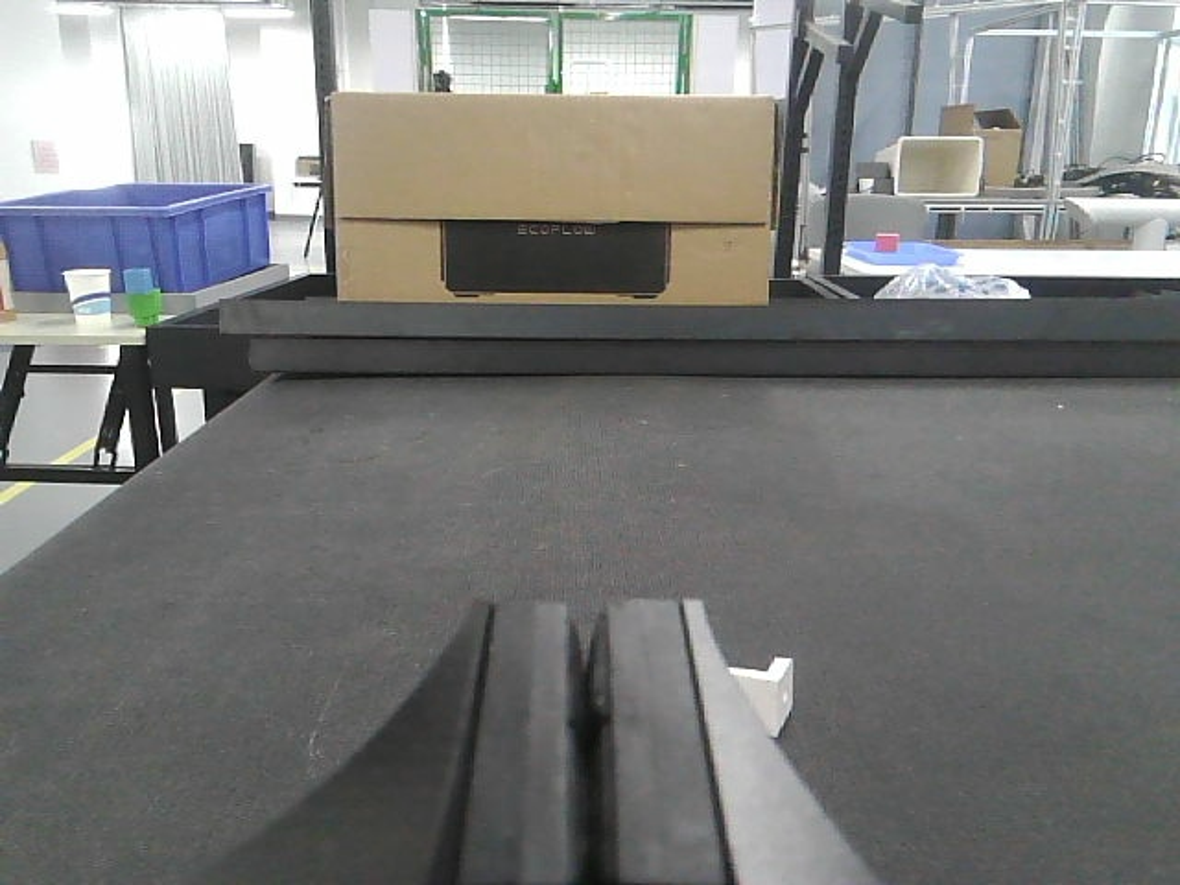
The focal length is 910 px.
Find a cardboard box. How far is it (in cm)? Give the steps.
Position in the image: (489, 198)
Edges: (335, 197), (768, 201)
Size in pixels = √((768 - 335)² + (201 - 197)²) = 433 px
Real size ≈ 45.0 cm
Distance from the camera = focal length × real size / size in pixels = 910 × 45.0 / 433 = 94.6 cm
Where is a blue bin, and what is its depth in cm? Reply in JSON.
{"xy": [203, 235], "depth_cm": 155.6}
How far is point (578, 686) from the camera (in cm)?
9.4
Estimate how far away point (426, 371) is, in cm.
95.2
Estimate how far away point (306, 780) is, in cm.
36.0
